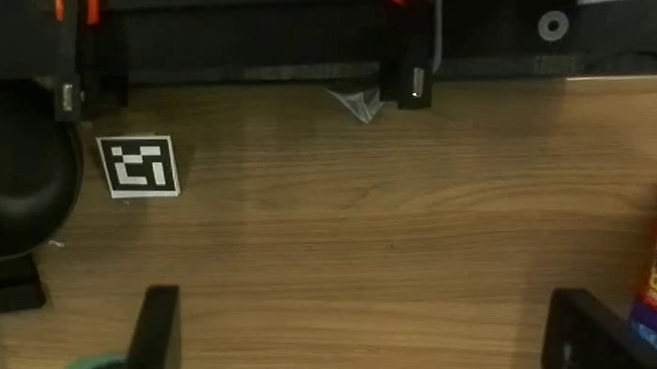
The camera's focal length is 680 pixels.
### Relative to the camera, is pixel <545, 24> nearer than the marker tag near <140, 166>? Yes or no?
Yes.

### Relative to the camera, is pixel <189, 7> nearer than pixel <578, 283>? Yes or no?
Yes.

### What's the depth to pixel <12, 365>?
26.8 in.

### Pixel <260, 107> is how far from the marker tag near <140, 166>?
4.8 in.

